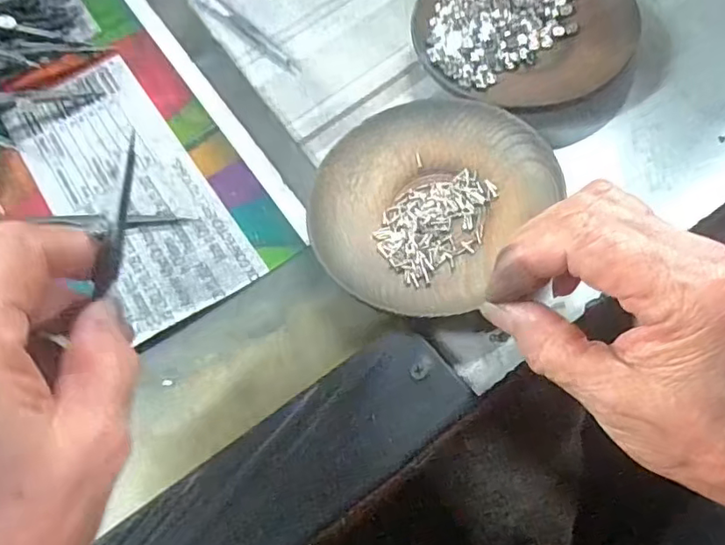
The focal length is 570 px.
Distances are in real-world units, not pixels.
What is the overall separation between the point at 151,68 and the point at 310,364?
20.6 cm

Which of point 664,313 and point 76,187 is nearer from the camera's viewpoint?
point 664,313

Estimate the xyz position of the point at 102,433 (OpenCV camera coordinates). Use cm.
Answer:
(-7.3, 4.7, 17.1)

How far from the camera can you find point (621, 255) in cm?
15.9

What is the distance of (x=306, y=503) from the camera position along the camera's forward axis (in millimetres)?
214

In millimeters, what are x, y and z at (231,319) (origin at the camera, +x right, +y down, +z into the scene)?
(-58, 22, 269)

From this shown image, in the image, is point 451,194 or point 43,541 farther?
point 451,194

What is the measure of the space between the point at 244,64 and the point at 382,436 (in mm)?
230

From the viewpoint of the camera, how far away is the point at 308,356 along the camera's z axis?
0.827ft

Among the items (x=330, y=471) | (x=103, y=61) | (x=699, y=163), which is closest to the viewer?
(x=330, y=471)

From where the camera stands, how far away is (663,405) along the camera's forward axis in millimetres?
162

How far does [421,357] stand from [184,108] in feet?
0.65

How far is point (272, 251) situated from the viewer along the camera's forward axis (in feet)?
0.92

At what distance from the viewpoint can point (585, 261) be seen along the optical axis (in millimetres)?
165

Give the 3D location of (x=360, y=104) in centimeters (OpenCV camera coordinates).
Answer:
(0.1, -8.8, 32.1)

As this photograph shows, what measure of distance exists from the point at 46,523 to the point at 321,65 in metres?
0.27

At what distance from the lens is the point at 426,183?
279 mm

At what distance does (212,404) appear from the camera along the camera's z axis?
24.9 cm

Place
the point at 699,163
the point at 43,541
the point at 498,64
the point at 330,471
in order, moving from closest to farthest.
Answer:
1. the point at 43,541
2. the point at 330,471
3. the point at 699,163
4. the point at 498,64

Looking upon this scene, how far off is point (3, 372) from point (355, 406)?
4.51 inches

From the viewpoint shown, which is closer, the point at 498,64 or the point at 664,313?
the point at 664,313

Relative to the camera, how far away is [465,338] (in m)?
0.24

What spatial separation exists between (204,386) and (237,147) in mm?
126
